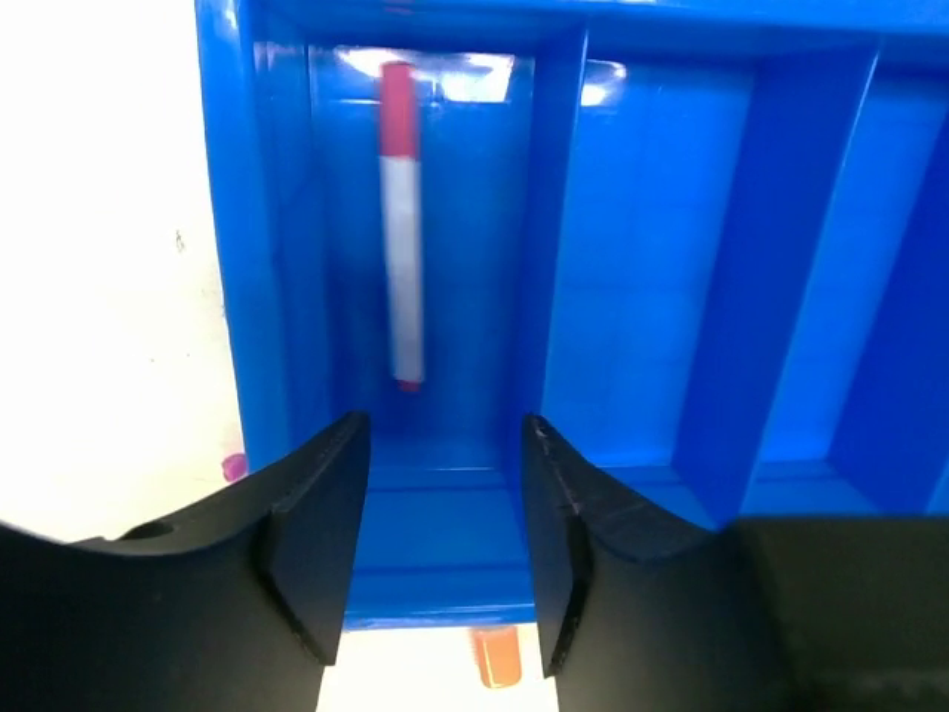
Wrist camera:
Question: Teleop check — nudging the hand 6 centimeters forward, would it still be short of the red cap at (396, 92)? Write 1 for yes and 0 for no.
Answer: 1

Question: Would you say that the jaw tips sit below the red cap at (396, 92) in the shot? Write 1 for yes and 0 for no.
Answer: 1.

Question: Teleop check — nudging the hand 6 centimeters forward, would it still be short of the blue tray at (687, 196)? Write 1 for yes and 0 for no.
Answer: 1

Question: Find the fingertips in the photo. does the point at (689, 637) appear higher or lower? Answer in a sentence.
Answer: The point at (689, 637) is lower in the photo.

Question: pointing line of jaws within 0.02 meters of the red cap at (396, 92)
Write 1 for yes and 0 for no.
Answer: 0

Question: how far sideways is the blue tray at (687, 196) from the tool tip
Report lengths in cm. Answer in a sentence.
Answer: The sideways correction needed to align the end effector with the blue tray at (687, 196) is 9.3 centimeters to the right.

